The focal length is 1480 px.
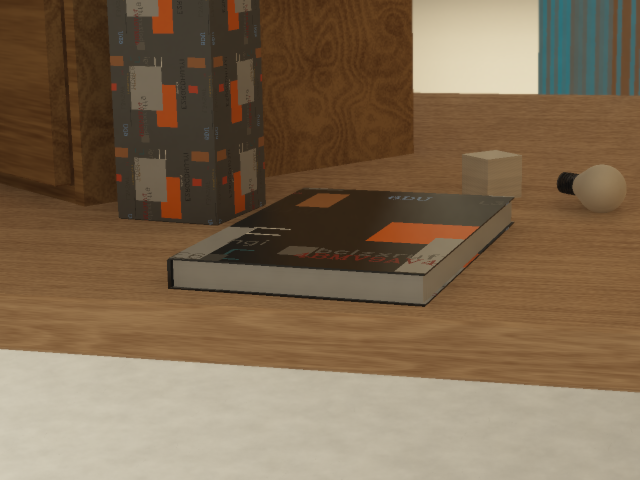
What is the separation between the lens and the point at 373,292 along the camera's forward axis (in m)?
0.724

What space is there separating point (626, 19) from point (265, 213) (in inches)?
200.90

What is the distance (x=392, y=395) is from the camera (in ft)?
9.077

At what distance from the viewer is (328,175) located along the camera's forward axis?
1073mm

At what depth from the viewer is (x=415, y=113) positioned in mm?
1385

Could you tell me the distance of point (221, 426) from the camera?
2.621 m

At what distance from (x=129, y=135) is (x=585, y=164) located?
1.180ft

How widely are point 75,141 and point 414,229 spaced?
0.908ft

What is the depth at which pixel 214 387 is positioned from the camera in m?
2.837

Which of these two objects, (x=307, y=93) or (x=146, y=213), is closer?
(x=146, y=213)

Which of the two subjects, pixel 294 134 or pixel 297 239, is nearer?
pixel 297 239

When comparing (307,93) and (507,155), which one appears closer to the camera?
(507,155)

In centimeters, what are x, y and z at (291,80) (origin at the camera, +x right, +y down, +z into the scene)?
(-2.1, -11.6, 107.2)

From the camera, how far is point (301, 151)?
3.572 feet

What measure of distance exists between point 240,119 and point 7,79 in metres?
0.188

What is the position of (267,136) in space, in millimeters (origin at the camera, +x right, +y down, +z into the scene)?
(-38, -75, 1067)

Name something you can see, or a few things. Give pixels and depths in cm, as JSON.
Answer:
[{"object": "book", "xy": [346, 246], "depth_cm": 77.3}]

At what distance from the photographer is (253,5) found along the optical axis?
36.73 inches
